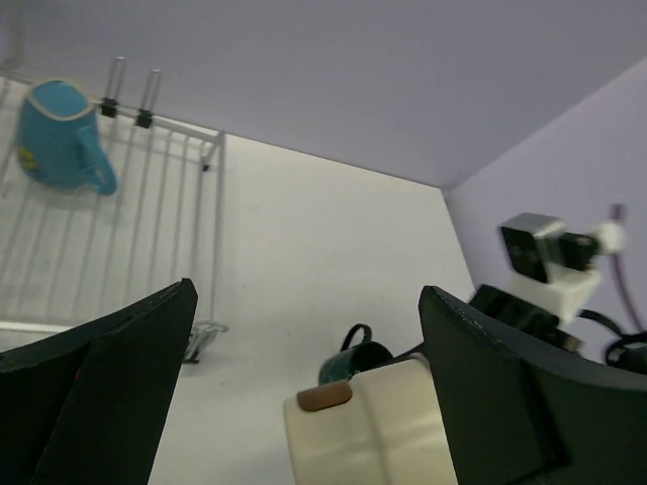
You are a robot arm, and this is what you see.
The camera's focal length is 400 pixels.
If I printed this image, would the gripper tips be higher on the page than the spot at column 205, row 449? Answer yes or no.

Yes.

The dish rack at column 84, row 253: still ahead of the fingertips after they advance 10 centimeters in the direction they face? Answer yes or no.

yes

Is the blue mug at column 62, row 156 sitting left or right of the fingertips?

Left.

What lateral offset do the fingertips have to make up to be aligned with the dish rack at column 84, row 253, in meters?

0.288 meters left, approximately.

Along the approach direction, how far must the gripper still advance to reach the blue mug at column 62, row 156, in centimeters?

Something like 24.6 centimeters.

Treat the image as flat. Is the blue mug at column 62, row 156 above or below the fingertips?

In the image, the blue mug at column 62, row 156 is above the fingertips.

